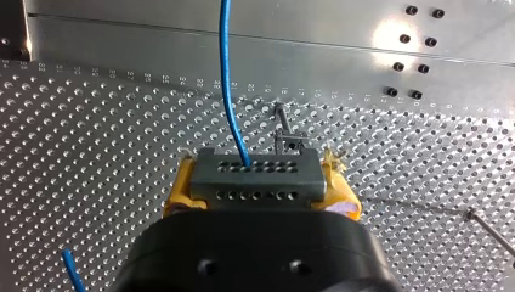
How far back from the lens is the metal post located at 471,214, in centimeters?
49.7 centimeters
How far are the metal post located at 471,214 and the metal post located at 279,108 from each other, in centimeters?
30.5 centimeters
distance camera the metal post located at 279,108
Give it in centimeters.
43.6 centimeters
